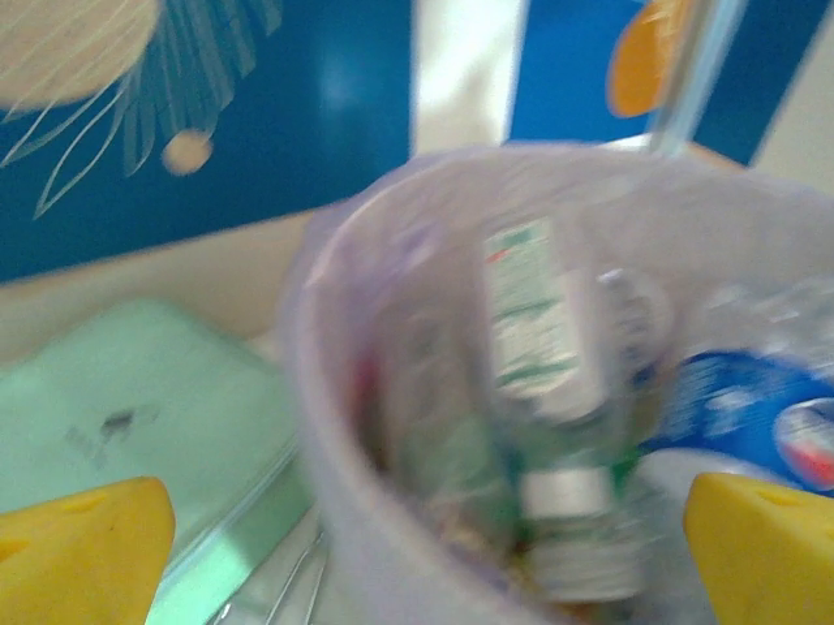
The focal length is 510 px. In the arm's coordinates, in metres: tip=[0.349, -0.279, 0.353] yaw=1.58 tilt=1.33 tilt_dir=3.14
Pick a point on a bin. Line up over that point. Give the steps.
Bin: pixel (693, 224)
Going straight down, the gripper lands at: (420, 584)
Gap right in the picture ≈ 0.154 m
Gap up in the picture ≈ 0.202 m
Picture right, in the arm's axes = (cos(yaw), sin(yaw)) = (cos(1.58), sin(1.58)) = (-0.009, 1.000)
Picture up, in the arm's axes = (-sin(yaw), cos(yaw)) = (-1.000, -0.009)
Move = gap right × picture right + gap up × picture up = 0.154 × (-0.009, 1.000) + 0.202 × (-1.000, -0.009) = (-0.203, 0.152) m
Goal = tip + move = (0.349, -0.279) + (-0.203, 0.152) = (0.146, -0.127) m
Length of the move = √((-0.203)² + 0.152²) = 0.254 m
Lined up before moving (within 0.02 m)? 0.254 ≥ 0.02, so no
